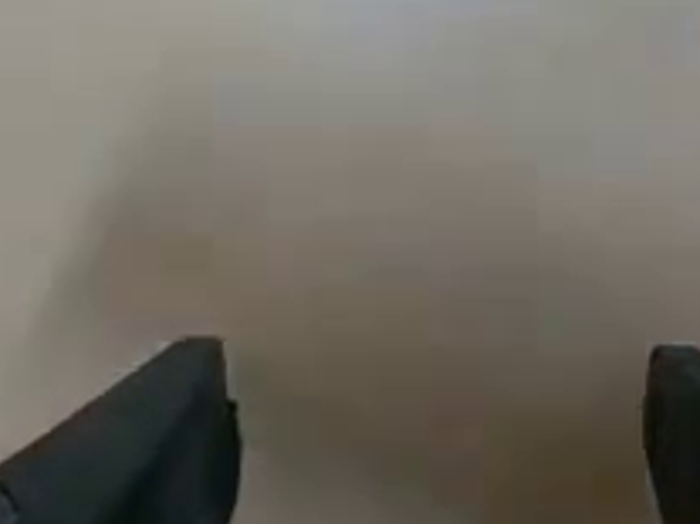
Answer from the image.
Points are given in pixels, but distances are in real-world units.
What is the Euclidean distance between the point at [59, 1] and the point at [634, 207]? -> It's about 6.7 cm.
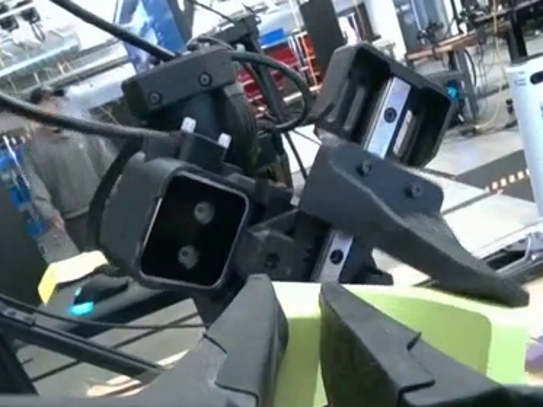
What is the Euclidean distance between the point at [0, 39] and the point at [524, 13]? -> It's about 534.9 cm.
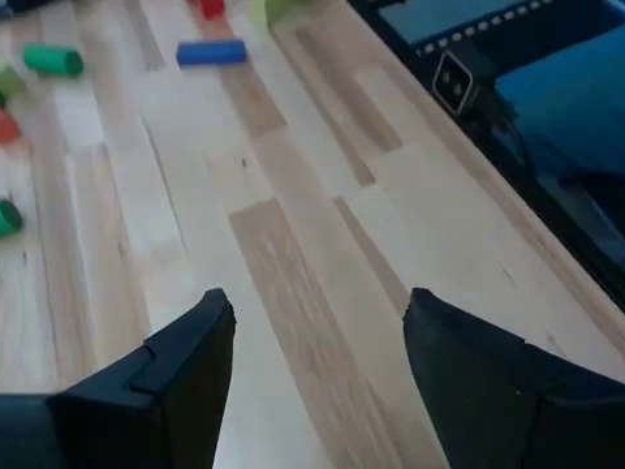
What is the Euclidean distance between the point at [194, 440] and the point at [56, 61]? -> It's about 51.7 cm.
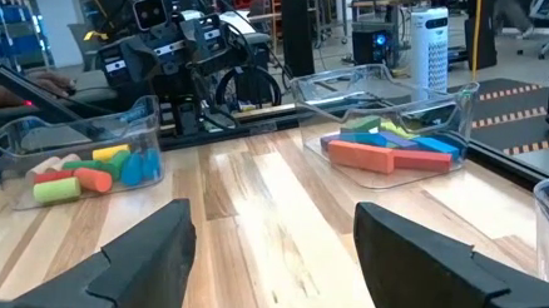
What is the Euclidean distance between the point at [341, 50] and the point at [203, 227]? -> It's about 535.5 cm.
